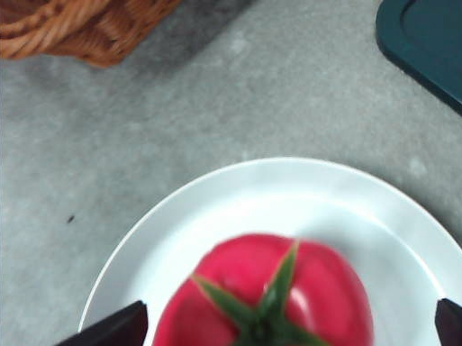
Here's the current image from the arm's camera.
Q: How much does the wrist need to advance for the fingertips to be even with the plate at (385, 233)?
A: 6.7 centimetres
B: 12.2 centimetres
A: A: 6.7 centimetres
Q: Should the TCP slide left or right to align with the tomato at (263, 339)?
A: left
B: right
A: A: left
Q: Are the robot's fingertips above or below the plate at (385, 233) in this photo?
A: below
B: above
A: A: below
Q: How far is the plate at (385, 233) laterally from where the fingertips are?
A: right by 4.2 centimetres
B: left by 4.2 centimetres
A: A: right by 4.2 centimetres
